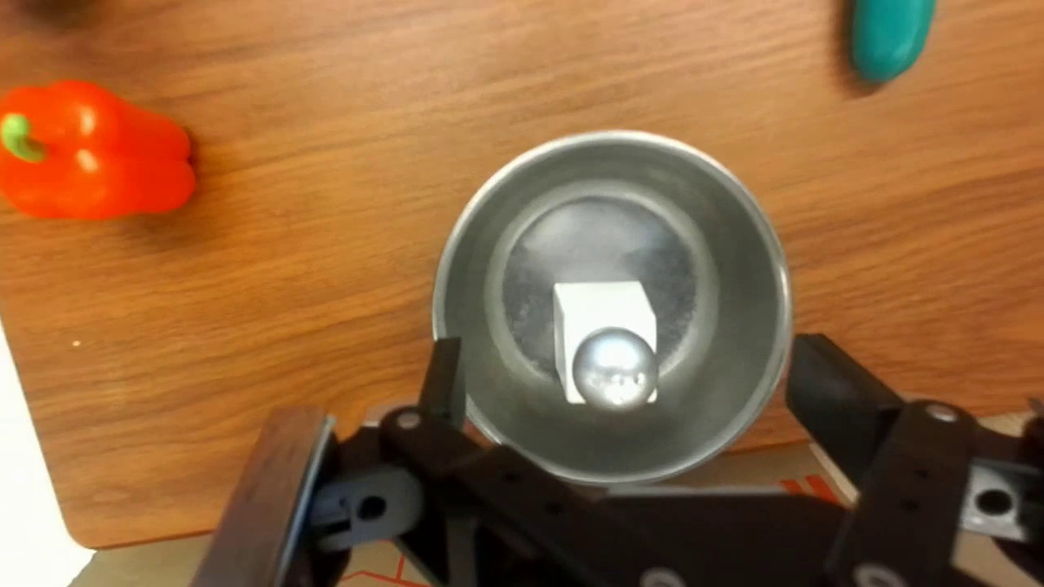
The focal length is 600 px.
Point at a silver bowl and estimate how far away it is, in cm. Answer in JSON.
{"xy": [614, 206], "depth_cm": 24.1}
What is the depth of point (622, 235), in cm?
24.3
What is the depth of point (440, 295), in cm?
22.1
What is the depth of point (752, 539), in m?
0.088
